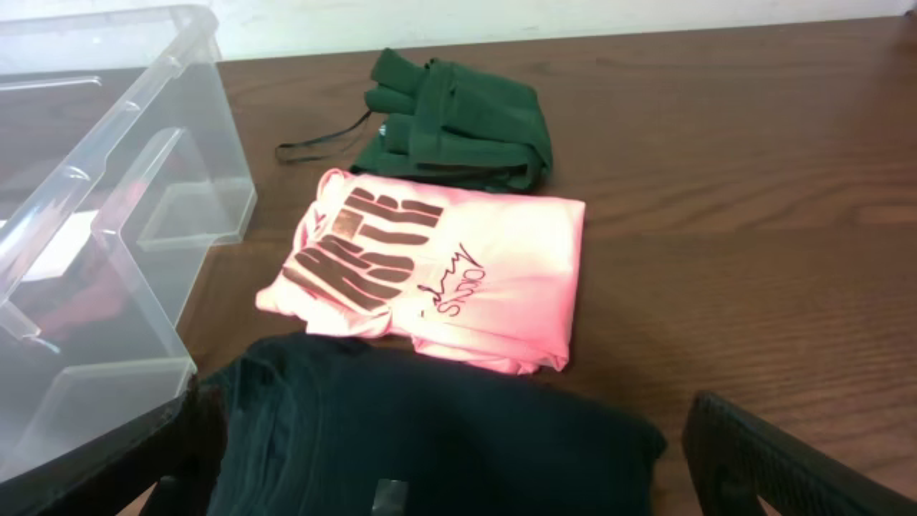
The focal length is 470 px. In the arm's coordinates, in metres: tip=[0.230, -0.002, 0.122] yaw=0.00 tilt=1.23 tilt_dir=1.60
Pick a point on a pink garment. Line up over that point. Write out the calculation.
Pink garment: at (437, 264)
Spot straight below the gripper: below the picture
Error right in the picture ≈ -0.020 m
Error up in the picture ≈ 0.144 m
Picture right, in the arm's axes = (cos(yaw), sin(yaw)) = (cos(0.00), sin(0.00)) = (1.000, 0.000)
Picture up, in the arm's axes = (-sin(yaw), cos(yaw)) = (0.000, 1.000)
Move = error right × picture right + error up × picture up = -0.020 × (1.000, 0.000) + 0.144 × (0.000, 1.000) = (-0.020, 0.144) m
Target = tip + move = (0.230, -0.002) + (-0.020, 0.144) = (0.210, 0.142) m
Length of the move = √((-0.020)² + 0.144²) = 0.145 m
Lined up to begin with (within 0.02 m)? 0.145 ≥ 0.02, so no
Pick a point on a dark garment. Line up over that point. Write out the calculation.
Dark garment: at (466, 141)
Spot straight below the gripper: below the picture
Error right in the picture ≈ 0.000 m
Error up in the picture ≈ 0.229 m
Picture right, in the arm's axes = (cos(yaw), sin(yaw)) = (cos(0.00), sin(0.00)) = (1.000, 0.000)
Picture up, in the arm's axes = (-sin(yaw), cos(yaw)) = (0.000, 1.000)
Move = error right × picture right + error up × picture up = 0.000 × (1.000, 0.000) + 0.229 × (0.000, 1.000) = (0.000, 0.229) m
Target = tip + move = (0.230, -0.002) + (0.000, 0.229) = (0.230, 0.227) m
Length of the move = √(0.000² + 0.229²) = 0.229 m
Lined up to begin with (within 0.02 m)? 0.229 ≥ 0.02, so no
